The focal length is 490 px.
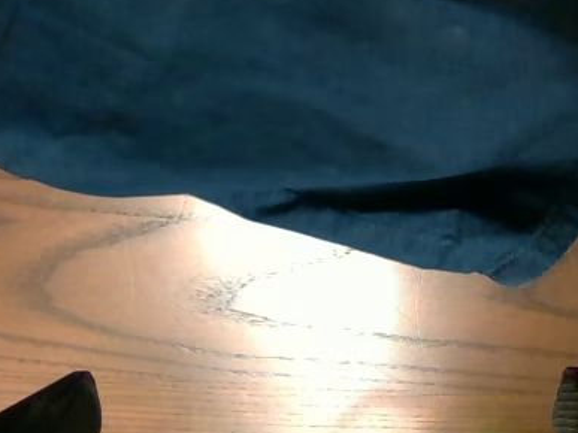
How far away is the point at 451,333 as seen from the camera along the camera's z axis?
229 mm

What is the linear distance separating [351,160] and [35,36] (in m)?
0.13

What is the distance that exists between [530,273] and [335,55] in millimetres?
123

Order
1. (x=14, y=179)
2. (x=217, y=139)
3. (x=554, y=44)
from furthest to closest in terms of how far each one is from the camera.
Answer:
(x=14, y=179) → (x=217, y=139) → (x=554, y=44)

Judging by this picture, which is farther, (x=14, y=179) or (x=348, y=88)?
(x=14, y=179)

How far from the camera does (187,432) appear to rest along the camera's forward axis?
0.28 m

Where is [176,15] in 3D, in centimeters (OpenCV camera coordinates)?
(-4.0, -7.3, 18.0)

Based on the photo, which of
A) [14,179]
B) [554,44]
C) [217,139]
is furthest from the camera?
[14,179]

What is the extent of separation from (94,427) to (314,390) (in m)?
0.18

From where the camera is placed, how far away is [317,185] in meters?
0.20

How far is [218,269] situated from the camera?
0.23m

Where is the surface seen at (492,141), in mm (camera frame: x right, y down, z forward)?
(79, -29, 183)

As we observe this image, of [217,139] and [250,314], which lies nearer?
[217,139]

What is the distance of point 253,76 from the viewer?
0.610 ft

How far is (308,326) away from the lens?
0.781ft

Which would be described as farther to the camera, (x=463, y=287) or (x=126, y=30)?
(x=463, y=287)

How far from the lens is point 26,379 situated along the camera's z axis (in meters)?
0.28

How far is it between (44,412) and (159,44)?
0.14 metres

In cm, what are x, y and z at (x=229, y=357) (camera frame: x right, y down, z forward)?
(-3.1, 7.4, 25.4)

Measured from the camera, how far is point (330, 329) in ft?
0.78

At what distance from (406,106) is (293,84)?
0.04 m

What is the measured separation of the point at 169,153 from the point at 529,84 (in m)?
0.14

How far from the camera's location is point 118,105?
197mm
